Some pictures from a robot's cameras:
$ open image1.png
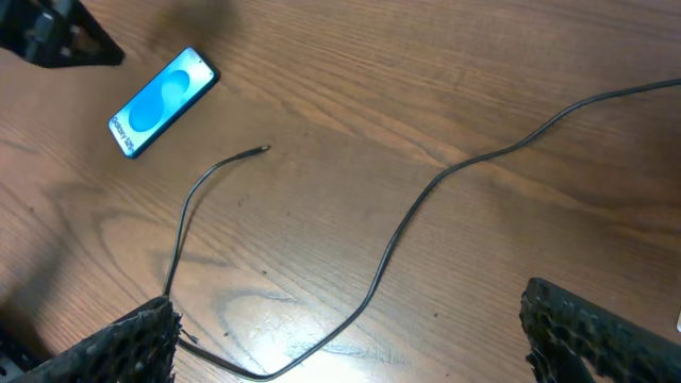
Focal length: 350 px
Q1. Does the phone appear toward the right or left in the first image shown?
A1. Left

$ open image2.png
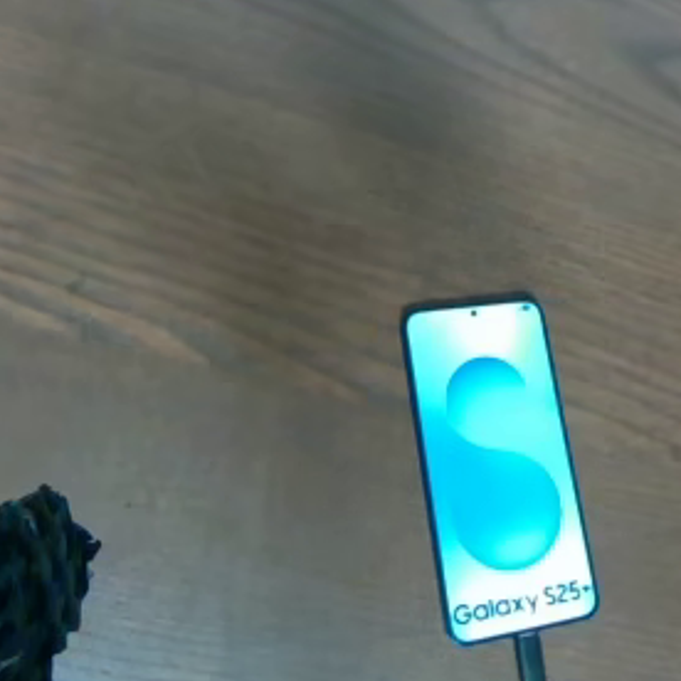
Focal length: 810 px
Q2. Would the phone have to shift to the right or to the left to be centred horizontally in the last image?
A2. Left

